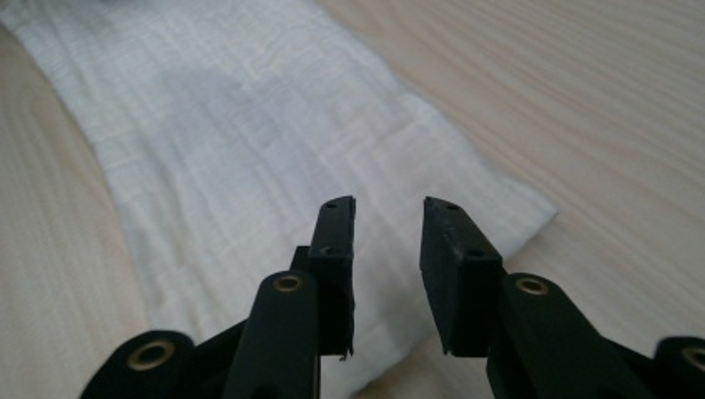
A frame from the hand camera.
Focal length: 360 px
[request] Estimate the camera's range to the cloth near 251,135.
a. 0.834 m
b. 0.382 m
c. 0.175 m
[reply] c
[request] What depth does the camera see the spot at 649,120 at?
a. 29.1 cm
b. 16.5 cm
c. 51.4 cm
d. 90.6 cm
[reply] b
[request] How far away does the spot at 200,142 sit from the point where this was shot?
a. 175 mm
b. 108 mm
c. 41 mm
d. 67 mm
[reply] a
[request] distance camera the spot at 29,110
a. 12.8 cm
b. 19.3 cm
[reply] b
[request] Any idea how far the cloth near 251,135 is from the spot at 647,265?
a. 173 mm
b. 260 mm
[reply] a
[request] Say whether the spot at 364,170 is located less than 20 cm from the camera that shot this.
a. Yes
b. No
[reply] a
